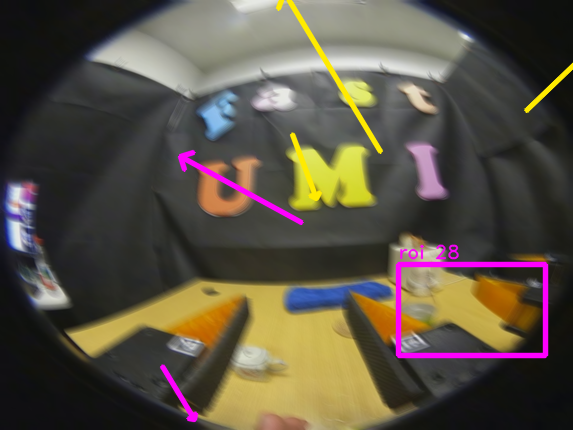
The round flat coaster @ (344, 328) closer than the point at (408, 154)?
Yep
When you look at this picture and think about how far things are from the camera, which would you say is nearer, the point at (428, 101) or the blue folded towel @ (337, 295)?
The blue folded towel @ (337, 295)
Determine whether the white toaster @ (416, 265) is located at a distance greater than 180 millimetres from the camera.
Yep
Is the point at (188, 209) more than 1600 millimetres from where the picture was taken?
Nope
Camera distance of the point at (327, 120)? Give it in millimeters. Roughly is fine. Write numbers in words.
Seven hundred sixty-one millimetres
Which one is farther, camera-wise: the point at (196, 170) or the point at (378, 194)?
The point at (196, 170)
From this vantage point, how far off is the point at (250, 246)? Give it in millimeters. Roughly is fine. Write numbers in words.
Seven hundred thirty-six millimetres
